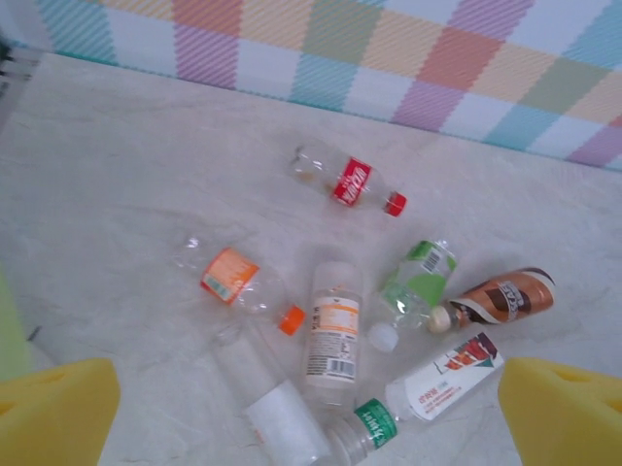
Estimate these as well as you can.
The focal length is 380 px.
Compare the orange label located at (229,271) and the red-and-white bottle located at (321,165): which one is closer to the gripper's fingertips?
Answer: the orange label
To get the orange label located at (229,271) over to the white-label bottle located at (331,354), would it have to go right or left in the image?
Answer: right
On the screen, to get to the white-label bottle located at (331,354), which vertical direction does the red-and-white bottle located at (321,165) need to take?
Answer: down
